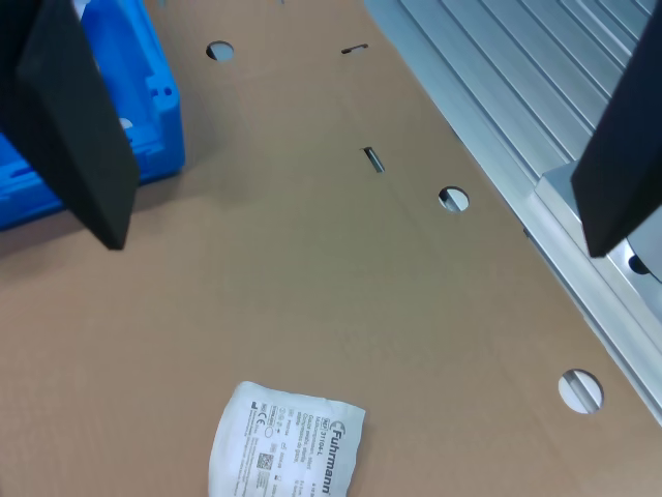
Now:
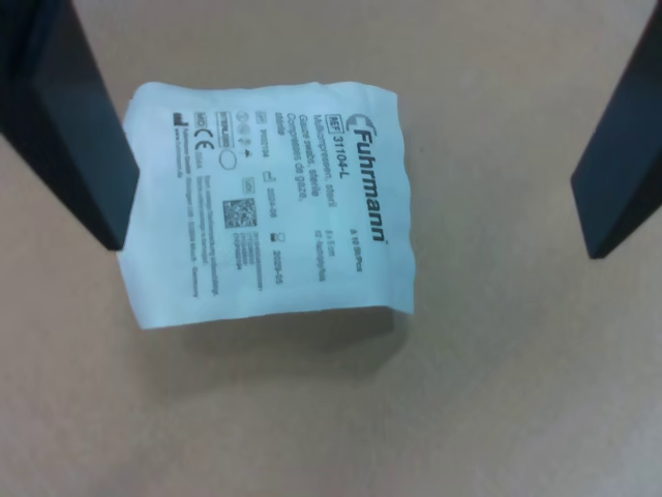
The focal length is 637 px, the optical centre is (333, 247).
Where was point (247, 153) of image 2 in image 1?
[278, 431]
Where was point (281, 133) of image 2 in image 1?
[297, 423]
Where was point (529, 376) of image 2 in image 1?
out of view
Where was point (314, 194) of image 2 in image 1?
[302, 460]
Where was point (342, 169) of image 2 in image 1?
[319, 450]
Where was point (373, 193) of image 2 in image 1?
[331, 466]
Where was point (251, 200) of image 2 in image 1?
[272, 456]
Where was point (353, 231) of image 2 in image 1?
[313, 484]
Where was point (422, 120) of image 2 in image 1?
[383, 421]
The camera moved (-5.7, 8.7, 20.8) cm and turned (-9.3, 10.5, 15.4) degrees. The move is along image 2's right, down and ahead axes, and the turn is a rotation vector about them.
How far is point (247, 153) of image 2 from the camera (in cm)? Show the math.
Match in image 1: (278, 431)
Lens distortion: small
With the camera's turn undone = (278, 431) rotated by (9.3, -10.5, -15.4) degrees = (200, 351)
Disparity in y = 351 - 153 = 198 px
Pixels from centre = 351 - 247 = 104 px
Depth = (focal length * move down - pixels from centre * move ahead) / disparity = (637 * 8.7 - 104 * 20.8) / 198 = (5541.9 - 2163.2) / 198 = 3378.7 / 198 = 17.1 cm
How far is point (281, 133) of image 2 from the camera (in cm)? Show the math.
Match in image 1: (297, 423)
Lens distortion: small
With the camera's turn undone = (297, 423) rotated by (9.3, -10.5, -15.4) degrees = (216, 338)
Disparity in y = 338 - 133 = 205 px
Pixels from centre = 338 - 247 = 91 px
Depth = (focal length * move down - pixels from centre * move ahead) / disparity = (637 * 8.7 - 91 * 20.8) / 205 = (5541.9 - 1892.8) / 205 = 3649.1 / 205 = 17.8 cm
